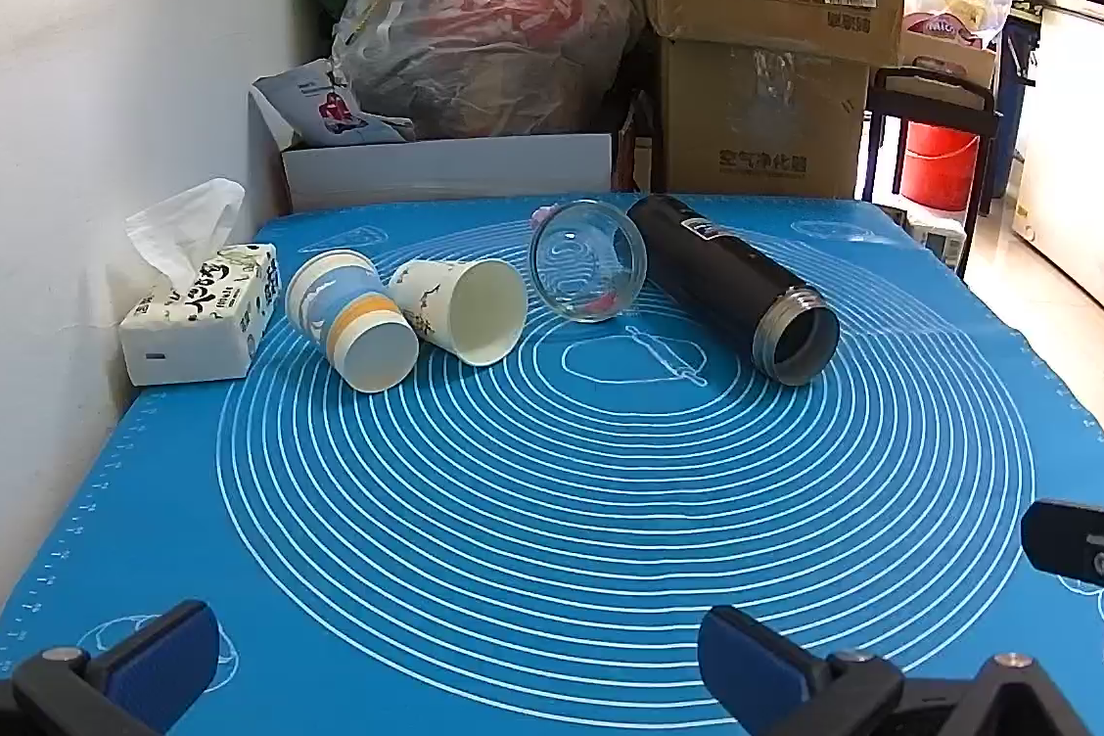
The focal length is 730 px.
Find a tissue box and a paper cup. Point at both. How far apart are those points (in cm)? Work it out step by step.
Tissue box: pixel (207, 333), depth ≈ 47.0 cm
Paper cup: pixel (338, 298), depth ≈ 45.4 cm
Offset across the image ≈ 9.5 cm
Depth offset = 47.0 - 45.4 = 1.6 cm
Total distance = sqrt(offset across the image^2 + depth offset^2) = sqrt(9.5^2 + 1.6^2) = 9.6 cm
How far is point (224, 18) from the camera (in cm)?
63.0
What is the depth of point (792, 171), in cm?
75.9
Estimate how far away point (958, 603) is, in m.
0.284
